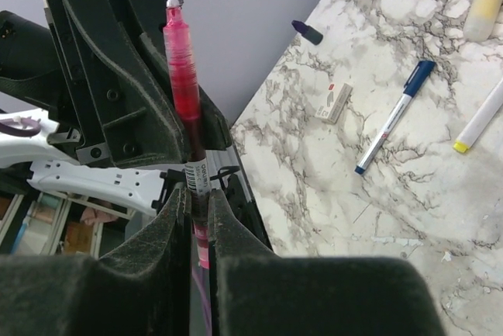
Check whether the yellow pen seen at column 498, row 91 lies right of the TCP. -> yes
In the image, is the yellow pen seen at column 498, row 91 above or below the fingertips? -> above
